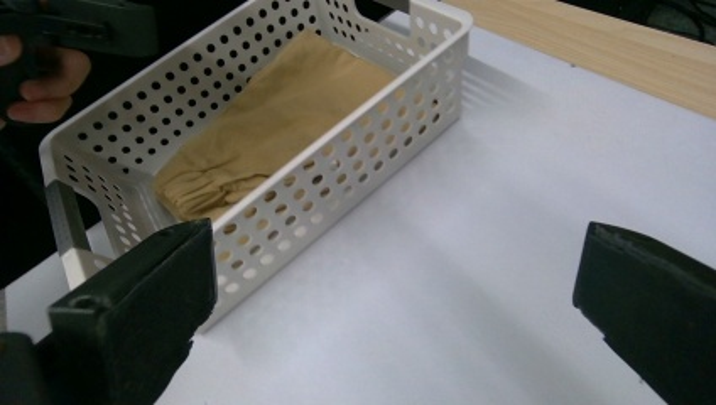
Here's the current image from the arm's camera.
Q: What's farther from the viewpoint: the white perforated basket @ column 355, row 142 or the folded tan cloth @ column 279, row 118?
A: folded tan cloth
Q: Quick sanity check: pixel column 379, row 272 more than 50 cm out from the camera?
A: nope
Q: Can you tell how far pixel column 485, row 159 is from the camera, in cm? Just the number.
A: 27.8
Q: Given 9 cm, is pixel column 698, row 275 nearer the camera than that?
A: yep
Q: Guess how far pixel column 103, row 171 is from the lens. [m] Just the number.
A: 0.332
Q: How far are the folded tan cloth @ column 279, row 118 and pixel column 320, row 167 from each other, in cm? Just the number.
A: 12.4
